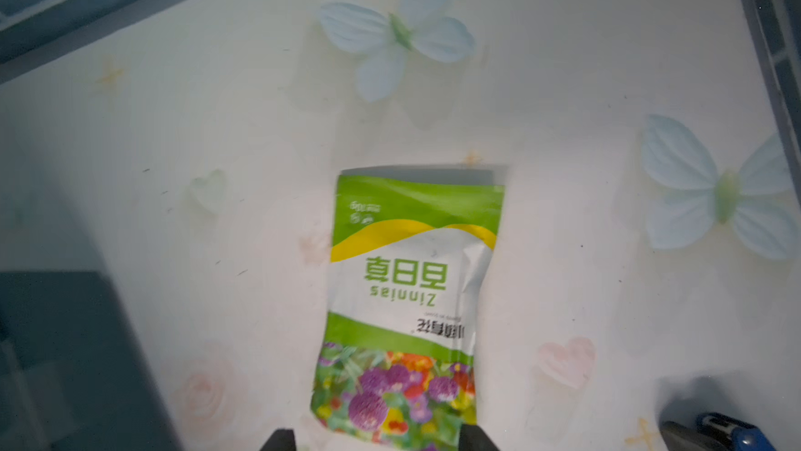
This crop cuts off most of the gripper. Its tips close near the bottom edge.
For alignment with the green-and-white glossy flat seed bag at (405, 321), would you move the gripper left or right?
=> The lateral correction needed for the green-and-white glossy flat seed bag at (405, 321) is to the right.
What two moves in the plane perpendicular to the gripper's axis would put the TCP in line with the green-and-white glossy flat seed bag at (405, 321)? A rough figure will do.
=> Aligning the claw with the green-and-white glossy flat seed bag at (405, 321) in the end effector's frame takes 27 millimeters to the right and 49 millimeters down.
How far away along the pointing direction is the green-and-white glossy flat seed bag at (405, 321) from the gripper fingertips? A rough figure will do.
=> Measured along the approach axis, the fingertips are short of the green-and-white glossy flat seed bag at (405, 321) by 121 millimeters.
